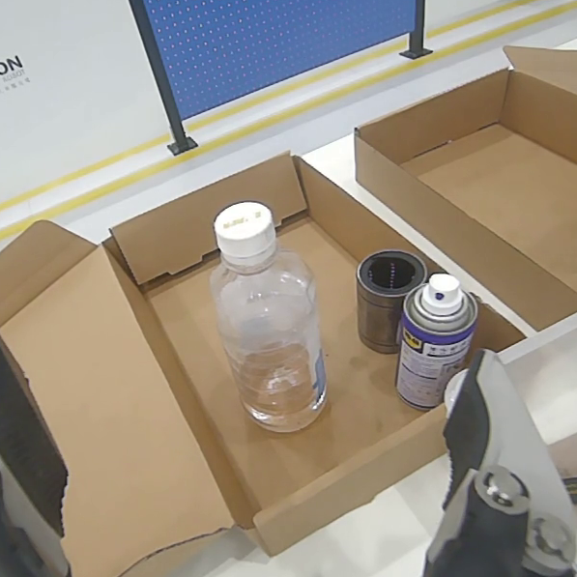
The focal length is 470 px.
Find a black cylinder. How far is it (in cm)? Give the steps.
Position in the image: (386, 274)
Edge pixels: (364, 343), (401, 250)
Span in the image = √((401 - 364)² + (343 - 250)²) = 100 px
True span ≈ 7.9 cm
Depth = focal length · true span / span in the image = 470 · 7.9 / 100 = 37.1 cm
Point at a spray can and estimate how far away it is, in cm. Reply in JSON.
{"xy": [437, 320], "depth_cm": 27.9}
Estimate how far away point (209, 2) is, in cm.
208.2
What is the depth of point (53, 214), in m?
2.227
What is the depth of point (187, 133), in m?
2.432
